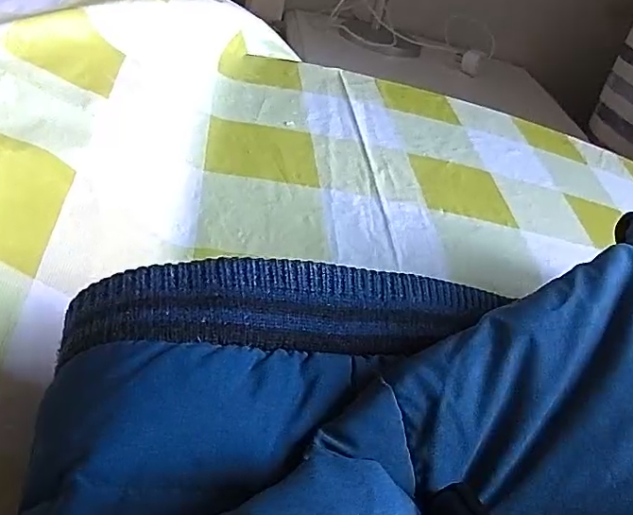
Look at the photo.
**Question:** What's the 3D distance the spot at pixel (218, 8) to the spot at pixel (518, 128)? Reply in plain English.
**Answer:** I'd say 9.8 inches.

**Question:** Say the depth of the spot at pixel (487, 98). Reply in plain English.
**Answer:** Around 36.6 inches.

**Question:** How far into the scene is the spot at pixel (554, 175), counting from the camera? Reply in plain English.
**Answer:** It's 16.1 inches away.

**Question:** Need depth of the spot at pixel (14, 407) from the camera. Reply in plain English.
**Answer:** I'd estimate 5.4 inches.

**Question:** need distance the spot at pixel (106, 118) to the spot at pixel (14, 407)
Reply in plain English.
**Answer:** It comes to 6.3 inches.

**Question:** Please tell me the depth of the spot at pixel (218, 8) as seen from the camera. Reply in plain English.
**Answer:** Somewhere near 16.0 inches.

